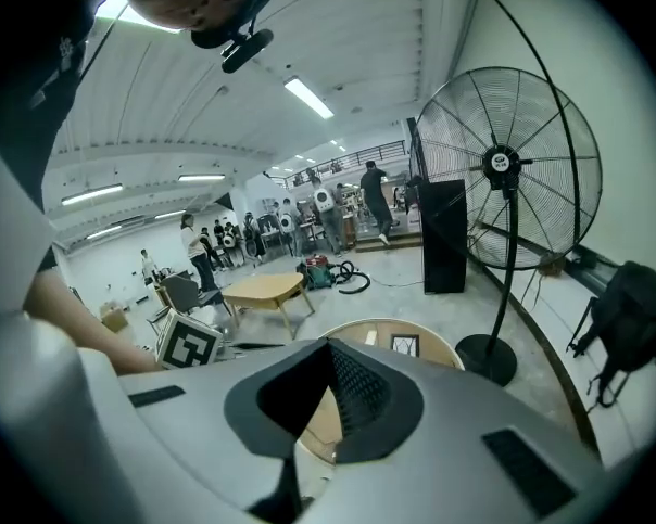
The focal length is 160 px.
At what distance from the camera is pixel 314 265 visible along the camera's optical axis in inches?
93.27

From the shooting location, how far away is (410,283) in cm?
200.6

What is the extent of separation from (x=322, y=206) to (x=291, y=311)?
96.34 inches

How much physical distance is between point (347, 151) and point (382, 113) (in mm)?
1921

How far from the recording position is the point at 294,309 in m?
2.069

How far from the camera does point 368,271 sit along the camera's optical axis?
272.4cm

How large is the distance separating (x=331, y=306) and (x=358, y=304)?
1.085ft

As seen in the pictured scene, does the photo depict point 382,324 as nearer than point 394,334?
No

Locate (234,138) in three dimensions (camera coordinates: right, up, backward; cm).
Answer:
(-219.9, 287.9, -292.3)

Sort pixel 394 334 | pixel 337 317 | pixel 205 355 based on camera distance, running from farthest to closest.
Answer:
1. pixel 337 317
2. pixel 394 334
3. pixel 205 355

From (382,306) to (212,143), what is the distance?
15.419ft

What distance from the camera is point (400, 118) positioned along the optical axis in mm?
3146

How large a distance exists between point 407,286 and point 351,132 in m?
4.270

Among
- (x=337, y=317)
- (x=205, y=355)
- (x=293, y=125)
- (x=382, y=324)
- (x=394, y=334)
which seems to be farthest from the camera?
(x=293, y=125)

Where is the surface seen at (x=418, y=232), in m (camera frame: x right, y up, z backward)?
(2.287, 0.730, -3.773)

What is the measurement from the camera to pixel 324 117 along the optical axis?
8.288 feet

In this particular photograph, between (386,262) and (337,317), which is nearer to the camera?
(337,317)

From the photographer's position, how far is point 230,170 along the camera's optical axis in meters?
4.508

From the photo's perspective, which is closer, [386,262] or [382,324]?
[382,324]

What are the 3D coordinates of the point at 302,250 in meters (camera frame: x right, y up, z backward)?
(-0.789, 0.371, -4.991)

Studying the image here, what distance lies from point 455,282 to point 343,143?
551.7cm

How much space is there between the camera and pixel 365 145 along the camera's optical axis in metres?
4.760

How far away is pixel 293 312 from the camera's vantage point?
1.988m
